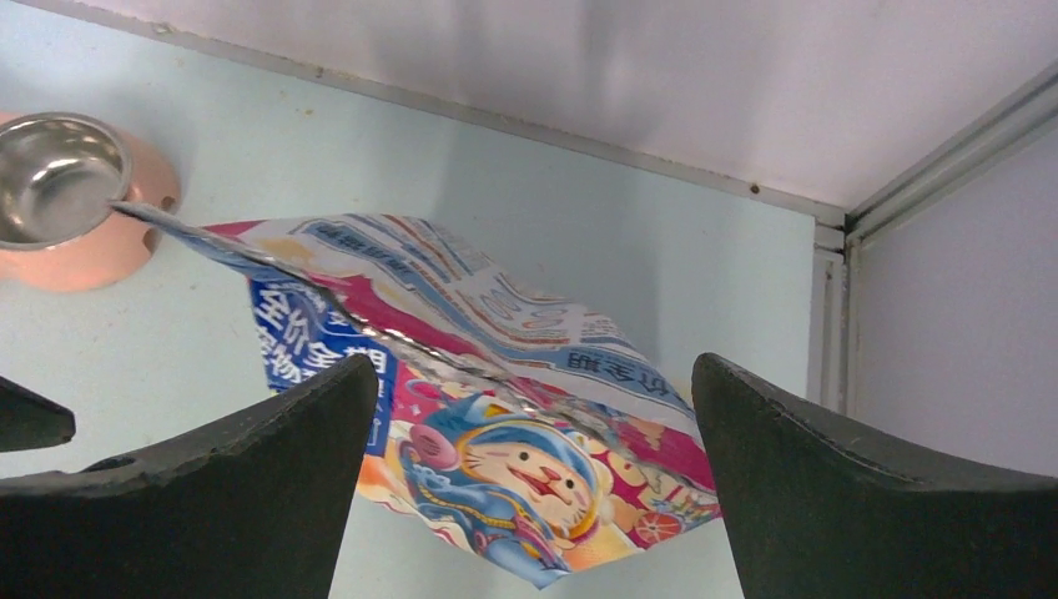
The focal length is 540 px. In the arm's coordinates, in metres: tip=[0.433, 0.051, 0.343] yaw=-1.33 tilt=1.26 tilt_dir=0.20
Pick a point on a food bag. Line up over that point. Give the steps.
Food bag: pixel (534, 446)
Where the gripper would land: (518, 400)
Error right in the image ≈ 0.013 m
Error up in the image ≈ -0.008 m
Image right, in the arm's axes = (cos(yaw), sin(yaw)) = (cos(-1.33), sin(-1.33)) = (0.238, -0.971)
Image up, in the arm's axes = (-sin(yaw), cos(yaw)) = (0.971, 0.238)
Move = error right · image right + error up · image up = 0.013 · (0.238, -0.971) + (-0.008) · (0.971, 0.238) = (-0.005, -0.015) m
Goal = tip + move = (0.433, 0.051) + (-0.005, -0.015) = (0.428, 0.036) m
Length of the move = √((-0.005)² + (-0.015)²) = 0.016 m
Lined up to begin with (within 0.02 m)? 0.016 < 0.02, so yes
